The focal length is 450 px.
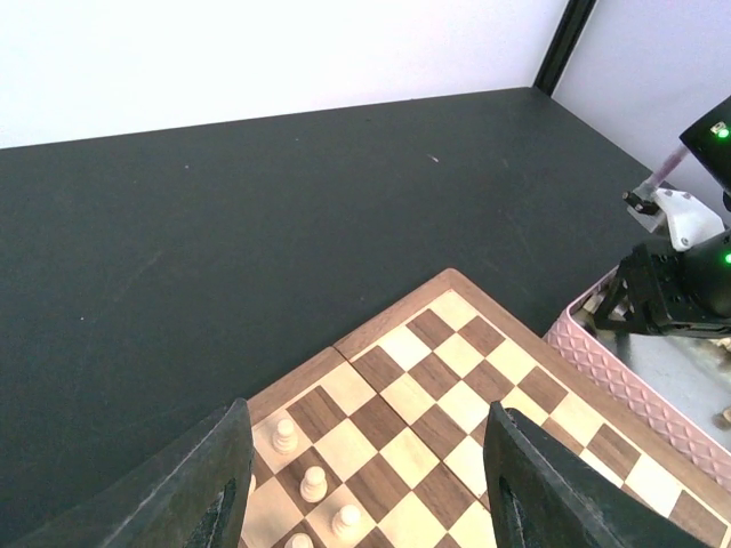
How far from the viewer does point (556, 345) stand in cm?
37.1

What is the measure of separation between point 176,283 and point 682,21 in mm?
725

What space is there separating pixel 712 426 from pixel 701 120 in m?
0.250

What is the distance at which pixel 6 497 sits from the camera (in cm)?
26.3

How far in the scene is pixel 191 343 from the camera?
1.144 ft

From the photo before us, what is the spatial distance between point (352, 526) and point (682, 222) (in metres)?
0.326

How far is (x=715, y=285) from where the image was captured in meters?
0.300

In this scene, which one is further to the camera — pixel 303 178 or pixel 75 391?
pixel 303 178

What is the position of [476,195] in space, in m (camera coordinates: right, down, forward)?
(0.131, -0.097, 0.535)

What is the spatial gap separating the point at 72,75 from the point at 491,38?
0.578 meters

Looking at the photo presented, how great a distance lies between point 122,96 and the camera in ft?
1.704

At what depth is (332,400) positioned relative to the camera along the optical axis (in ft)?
1.009

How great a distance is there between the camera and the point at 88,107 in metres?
0.511

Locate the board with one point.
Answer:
[456, 389]

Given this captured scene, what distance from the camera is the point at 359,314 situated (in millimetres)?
391

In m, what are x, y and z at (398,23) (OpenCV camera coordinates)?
(0.042, -0.346, 0.607)

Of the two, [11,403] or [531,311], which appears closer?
[11,403]

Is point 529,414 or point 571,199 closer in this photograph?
point 529,414
